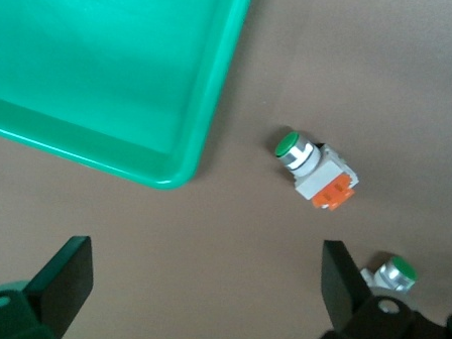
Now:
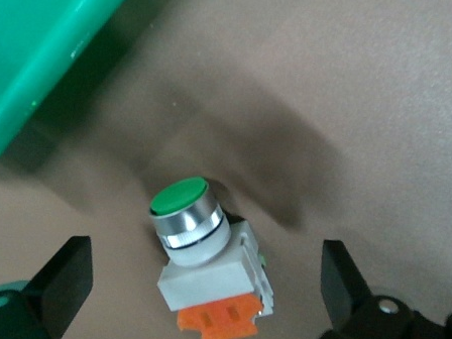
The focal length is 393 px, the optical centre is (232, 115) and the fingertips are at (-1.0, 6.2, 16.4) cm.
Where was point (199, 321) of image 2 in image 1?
[324, 199]
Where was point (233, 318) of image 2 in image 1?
[339, 190]
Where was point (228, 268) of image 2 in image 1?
[326, 166]
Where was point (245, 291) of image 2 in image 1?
[339, 173]
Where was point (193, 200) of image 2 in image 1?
[294, 143]
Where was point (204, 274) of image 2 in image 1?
[315, 174]
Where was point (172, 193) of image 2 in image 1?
[283, 144]
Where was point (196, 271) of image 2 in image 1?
[311, 175]
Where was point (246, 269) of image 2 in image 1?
[335, 163]
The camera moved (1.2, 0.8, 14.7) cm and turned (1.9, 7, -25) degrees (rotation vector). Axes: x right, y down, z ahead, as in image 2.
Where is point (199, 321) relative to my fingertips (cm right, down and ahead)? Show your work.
Same point in image 1: (324, 199)
Lens distortion: small
With the camera's turn undone = (324, 199) rotated by (-1.9, -7, 25) degrees = (230, 232)
Disparity in y = 232 − 321 = -89 px
Pixels from centre = 232 − 115 = 117 px
Depth = (focal length × move down − pixels from centre × move ahead) / disparity = (393 × 0.8 − 117 × 14.7) / (-89) = (314.4 − 1719.9) / (-89) = -1405.5 / (-89) = 15.8 cm
Right of the camera = (x − centre x) × depth / focal length = (199 − 232) × 15.8 / 393 = -1.3 cm
Down from the camera = (y − centre y) × depth / focal length = (321 − 115) × 15.8 / 393 = 8.3 cm
Offset = (right, down, depth) − fingertips = (-1.3, 8.3, 15.8) − (-1.0, 6.2, 16.4) = (-0.3, 2.1, -0.6) cm
Would closing now pinch that exact spot? no
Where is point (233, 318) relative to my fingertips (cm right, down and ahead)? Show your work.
Same point in image 1: (339, 190)
Lens distortion: small
With the camera's turn undone = (339, 190) rotated by (-1.9, -7, 25) degrees = (247, 229)
Disparity in y = 229 − 318 = -89 px
Pixels from centre = 229 − 115 = 114 px
Depth = (focal length × move down − pixels from centre × move ahead) / disparity = (393 × 0.8 − 114 × 14.7) / (-89) = (314.4 − 1675.8) / (-89) = -1361.4 / (-89) = 15.3 cm
Right of the camera = (x − centre x) × depth / focal length = (233 − 232) × 15.3 / 393 = 0.0 cm
Down from the camera = (y − centre y) × depth / focal length = (318 − 115) × 15.3 / 393 = 7.9 cm
Offset = (right, down, depth) − fingertips = (0.0, 7.9, 15.3) − (-1.0, 6.2, 16.4) = (1.0, 1.7, -1.1) cm
Would closing now pinch that exact spot? maybe
